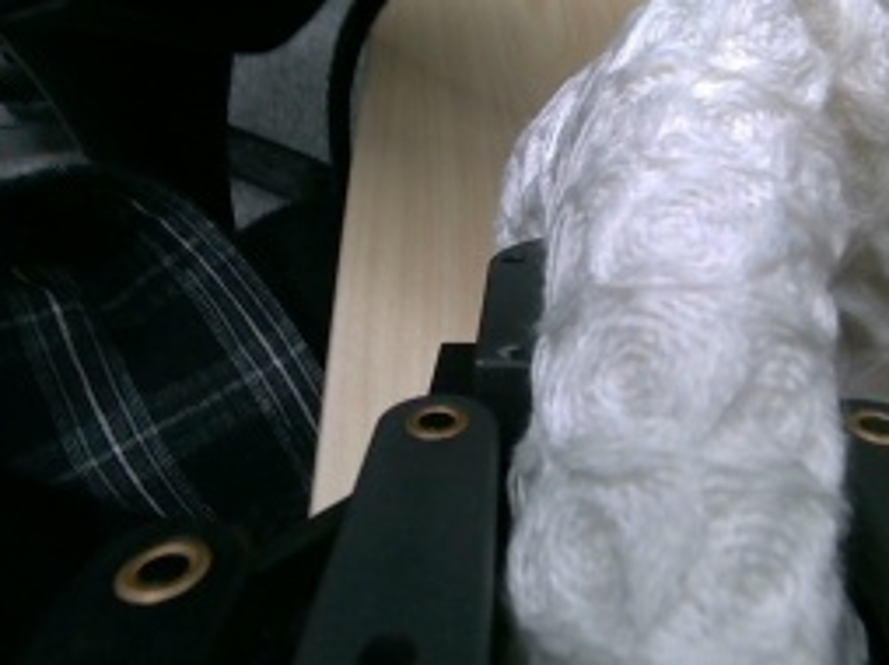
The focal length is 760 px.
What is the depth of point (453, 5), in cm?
31.6
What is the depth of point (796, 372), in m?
0.066
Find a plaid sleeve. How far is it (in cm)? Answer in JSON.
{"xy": [40, 309], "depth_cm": 23.4}
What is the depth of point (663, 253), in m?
0.068
